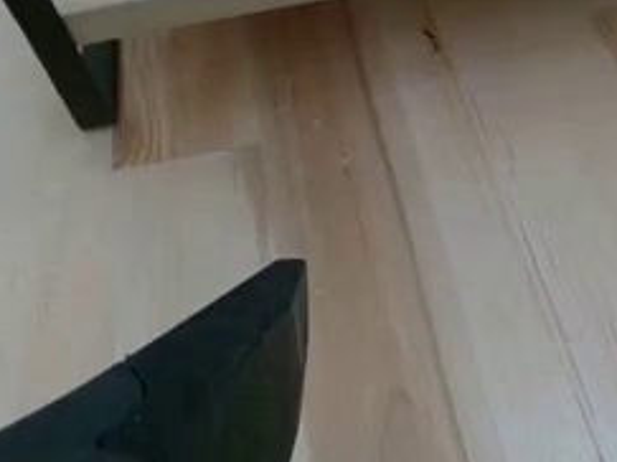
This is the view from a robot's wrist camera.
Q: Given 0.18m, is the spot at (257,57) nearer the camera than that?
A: No
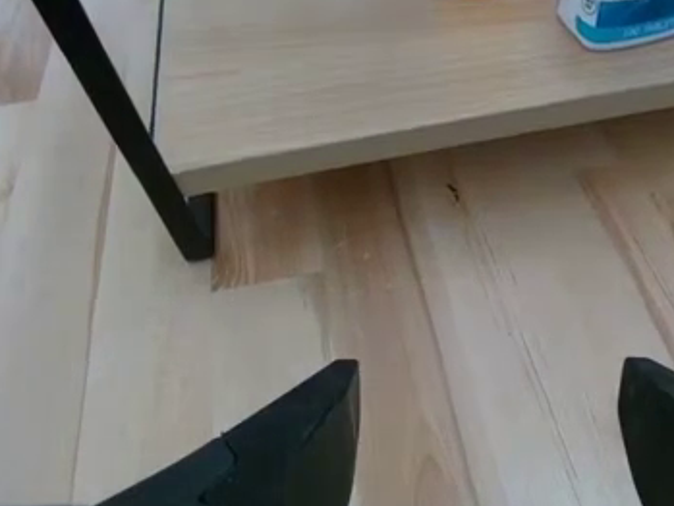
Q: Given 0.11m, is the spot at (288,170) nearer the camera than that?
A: No
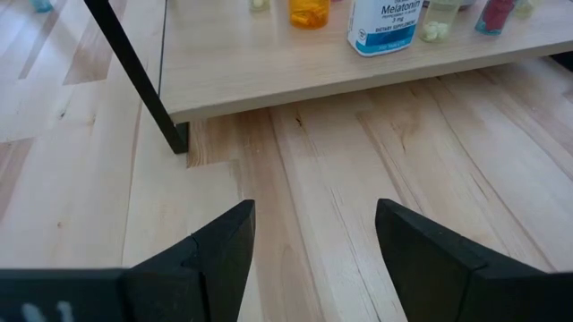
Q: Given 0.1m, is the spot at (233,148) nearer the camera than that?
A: No
